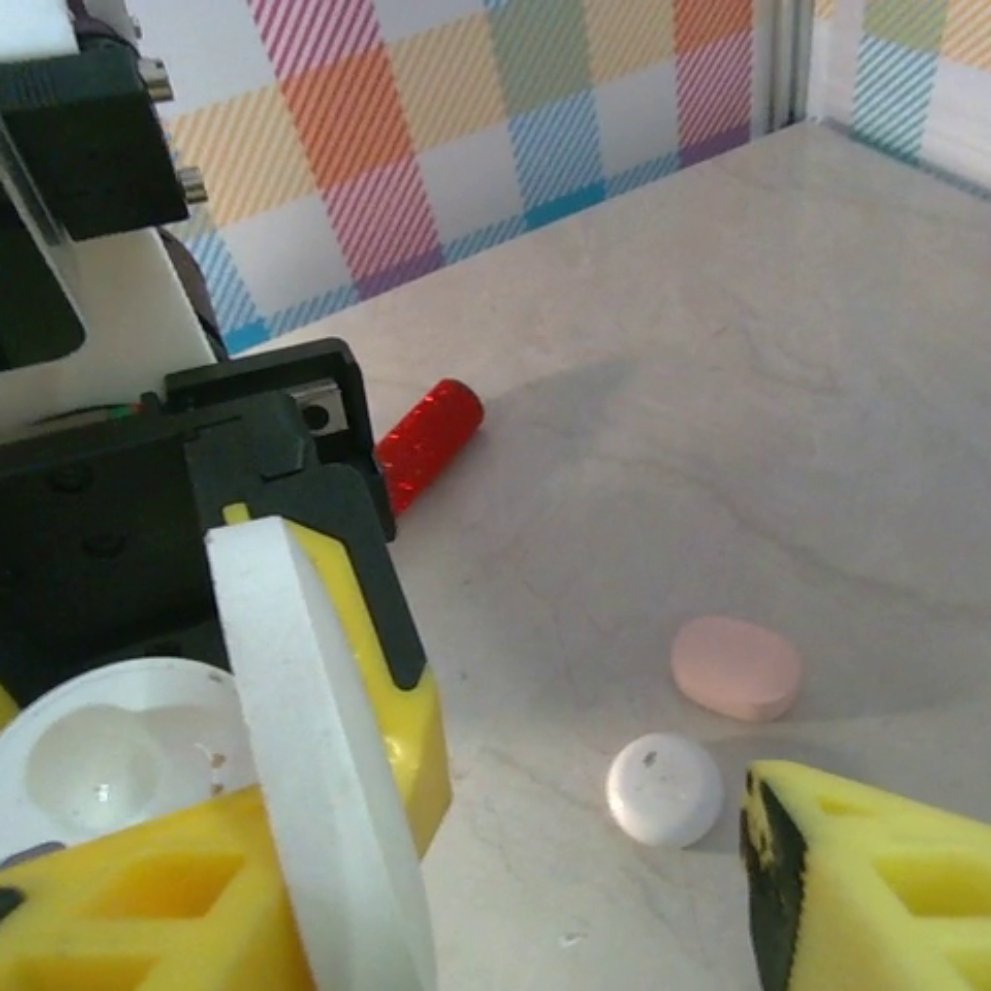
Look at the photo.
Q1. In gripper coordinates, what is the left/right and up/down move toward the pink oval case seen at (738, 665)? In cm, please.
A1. In the gripper's own frame, pointing the fingers straight at the pink oval case seen at (738, 665) calls for a shift of 8.5cm to the right and 16.1cm down.

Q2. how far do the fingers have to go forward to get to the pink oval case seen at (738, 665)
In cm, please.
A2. 23.3cm more.

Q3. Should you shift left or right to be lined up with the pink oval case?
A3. Right, I think.

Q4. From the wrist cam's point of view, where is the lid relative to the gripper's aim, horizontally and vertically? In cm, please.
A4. The offset is 2.1cm to the left and 2.1cm up.

